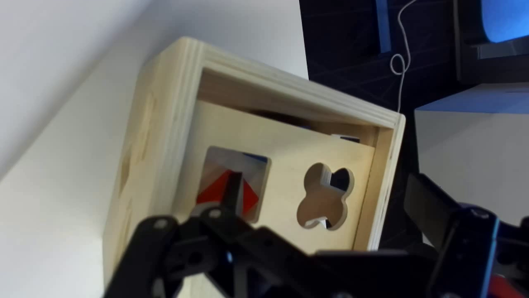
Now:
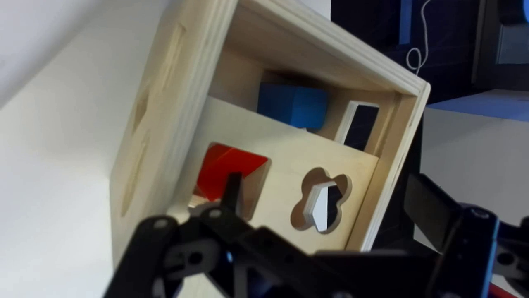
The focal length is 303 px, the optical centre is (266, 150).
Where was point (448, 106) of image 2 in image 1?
[438, 106]
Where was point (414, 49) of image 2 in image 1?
[396, 56]
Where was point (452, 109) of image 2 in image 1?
[442, 108]
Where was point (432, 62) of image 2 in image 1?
[415, 66]
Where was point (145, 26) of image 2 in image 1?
[124, 86]
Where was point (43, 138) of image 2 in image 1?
[32, 209]
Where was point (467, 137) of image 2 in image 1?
[461, 135]
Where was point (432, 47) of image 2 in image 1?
[414, 51]
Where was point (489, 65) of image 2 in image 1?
[471, 61]
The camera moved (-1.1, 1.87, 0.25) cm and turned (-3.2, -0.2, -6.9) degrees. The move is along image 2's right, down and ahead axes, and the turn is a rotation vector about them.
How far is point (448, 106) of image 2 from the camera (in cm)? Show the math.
In image 1: (438, 106)
Lens distortion: small
With the camera's turn undone = (438, 106) rotated by (3.2, 0.2, 6.9) degrees = (446, 110)
Shift in y = 110 - 106 = 4 px, too small to triangulate
Depth by eye ≈ 139.4 cm
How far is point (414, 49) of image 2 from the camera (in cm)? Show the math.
In image 1: (396, 56)
Lens distortion: small
With the camera's turn undone = (396, 56) rotated by (3.2, 0.2, 6.9) degrees = (411, 54)
Shift in y = 54 - 49 = 5 px, too small to triangulate
Depth by eye ≈ 140.0 cm
